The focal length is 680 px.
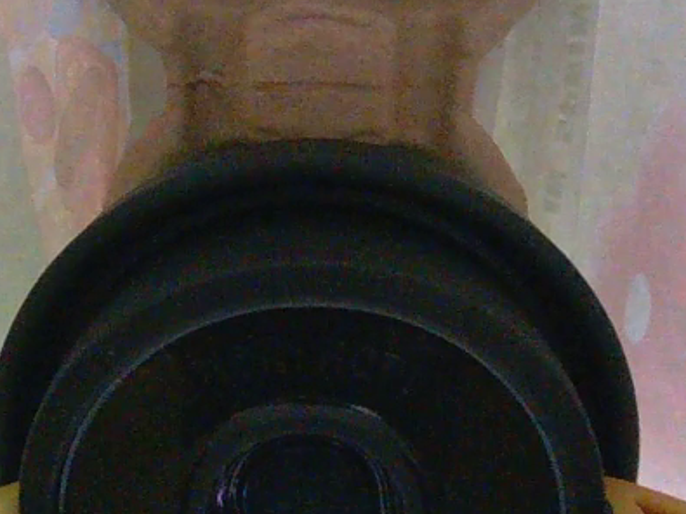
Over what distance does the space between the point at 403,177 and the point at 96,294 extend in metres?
0.041

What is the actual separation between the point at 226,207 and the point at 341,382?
0.084 ft

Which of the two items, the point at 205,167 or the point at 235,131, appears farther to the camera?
the point at 235,131

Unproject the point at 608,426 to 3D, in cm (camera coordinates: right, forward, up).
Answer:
(3.6, 9.4, -2.3)

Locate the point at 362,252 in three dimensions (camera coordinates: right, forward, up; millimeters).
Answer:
(2, 73, 0)

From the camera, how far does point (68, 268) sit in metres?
0.083

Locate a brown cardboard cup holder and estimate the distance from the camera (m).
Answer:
(316, 21), 0.107 m

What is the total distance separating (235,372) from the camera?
0.240ft

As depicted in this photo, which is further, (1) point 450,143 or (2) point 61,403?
(1) point 450,143

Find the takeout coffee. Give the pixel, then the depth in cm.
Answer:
(308, 438), 7.5 cm

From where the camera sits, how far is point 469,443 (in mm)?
76

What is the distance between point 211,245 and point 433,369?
0.093 feet

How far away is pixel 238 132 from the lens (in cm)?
11.1

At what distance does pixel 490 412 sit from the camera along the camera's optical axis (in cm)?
7.5

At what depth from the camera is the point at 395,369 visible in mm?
74

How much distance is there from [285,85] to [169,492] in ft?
0.210

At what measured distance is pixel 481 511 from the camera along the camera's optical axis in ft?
0.257

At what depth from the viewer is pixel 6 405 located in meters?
0.087
